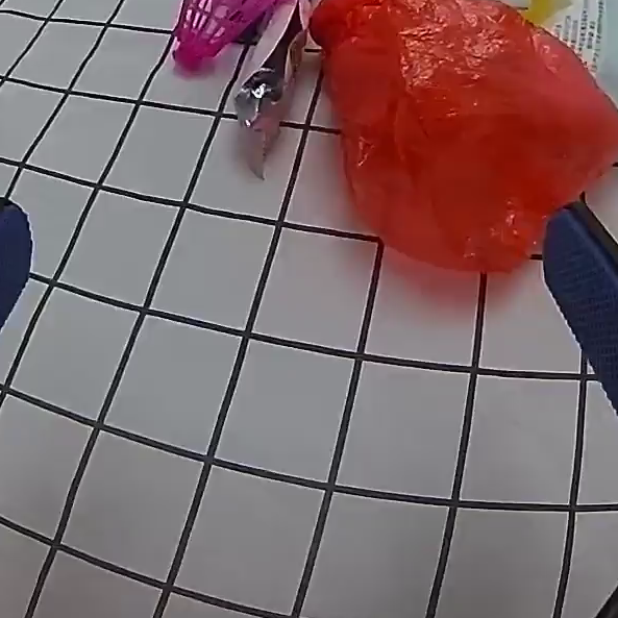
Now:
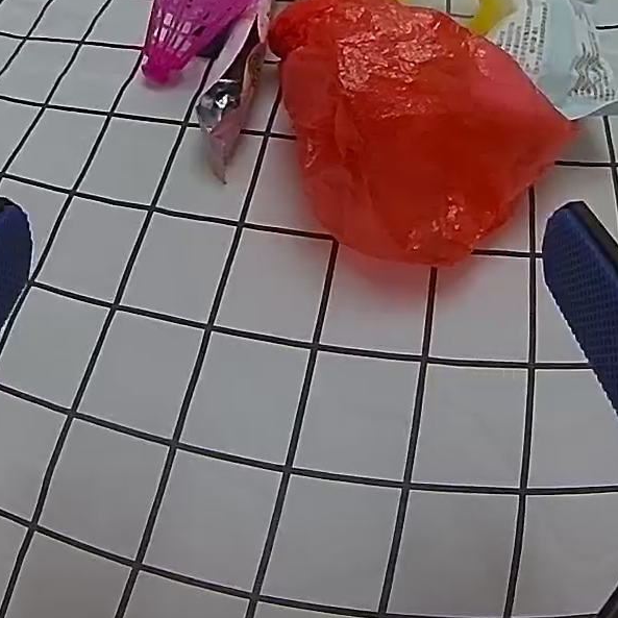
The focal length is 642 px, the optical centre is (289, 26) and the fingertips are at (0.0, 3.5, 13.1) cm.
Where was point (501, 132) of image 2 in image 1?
[565, 133]
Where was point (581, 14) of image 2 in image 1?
out of view
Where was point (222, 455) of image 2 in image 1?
[260, 472]
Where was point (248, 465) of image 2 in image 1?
[288, 482]
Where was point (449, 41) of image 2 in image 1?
[516, 35]
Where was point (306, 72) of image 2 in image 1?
[363, 65]
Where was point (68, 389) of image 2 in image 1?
[94, 399]
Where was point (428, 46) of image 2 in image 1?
[495, 40]
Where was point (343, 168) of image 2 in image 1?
[400, 168]
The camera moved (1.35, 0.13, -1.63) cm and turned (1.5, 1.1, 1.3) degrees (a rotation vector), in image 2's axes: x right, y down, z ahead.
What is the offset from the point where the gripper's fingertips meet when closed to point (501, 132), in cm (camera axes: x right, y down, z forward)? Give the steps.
Same point in image 1: (565, 133)
Lens distortion: too large to triangulate
Depth by eye ≈ 20.2 cm
Right of the camera ≈ 7.0 cm
Down from the camera ≈ 3.5 cm
Offset = (right, down, depth) − fingertips = (7.0, 3.5, 20.2) − (0.0, 3.5, 13.1) = (7.0, 0.0, 7.1) cm
Between the fingers? no
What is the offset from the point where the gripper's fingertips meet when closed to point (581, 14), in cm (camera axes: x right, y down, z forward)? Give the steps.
Same point in image 1: out of view, so can't triangulate
Depth by eye ≈ 27.7 cm
Right of the camera ≈ 13.6 cm
Down from the camera ≈ -0.6 cm
Offset = (right, down, depth) − fingertips = (13.6, -0.6, 27.7) − (0.0, 3.5, 13.1) = (13.6, -4.1, 14.6) cm
Between the fingers? no
